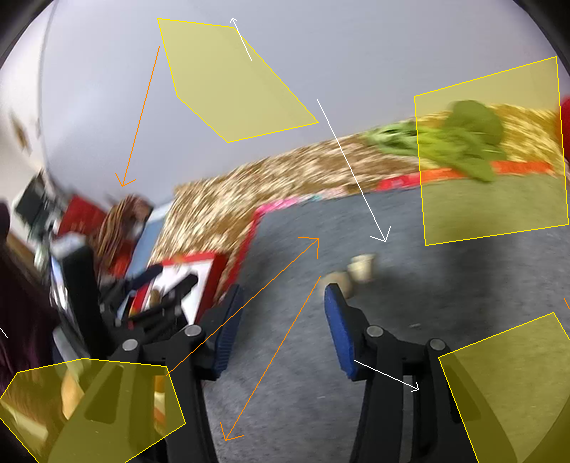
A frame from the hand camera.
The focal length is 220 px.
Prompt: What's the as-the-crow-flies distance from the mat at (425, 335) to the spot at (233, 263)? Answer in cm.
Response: About 23.5 cm

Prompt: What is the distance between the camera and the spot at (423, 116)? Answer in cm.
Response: About 23.2 cm

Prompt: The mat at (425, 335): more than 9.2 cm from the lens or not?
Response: Yes

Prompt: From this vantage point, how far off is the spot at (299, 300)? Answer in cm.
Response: About 20.8 cm

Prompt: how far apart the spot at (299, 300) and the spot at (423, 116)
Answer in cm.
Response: About 29.9 cm

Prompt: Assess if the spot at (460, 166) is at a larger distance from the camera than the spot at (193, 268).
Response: No

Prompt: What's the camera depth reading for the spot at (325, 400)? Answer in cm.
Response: About 13.7 cm

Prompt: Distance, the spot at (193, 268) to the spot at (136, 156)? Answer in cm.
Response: About 40.5 cm

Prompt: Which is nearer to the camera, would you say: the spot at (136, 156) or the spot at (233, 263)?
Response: The spot at (233, 263)

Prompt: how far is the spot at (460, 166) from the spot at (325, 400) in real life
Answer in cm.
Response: About 23.7 cm

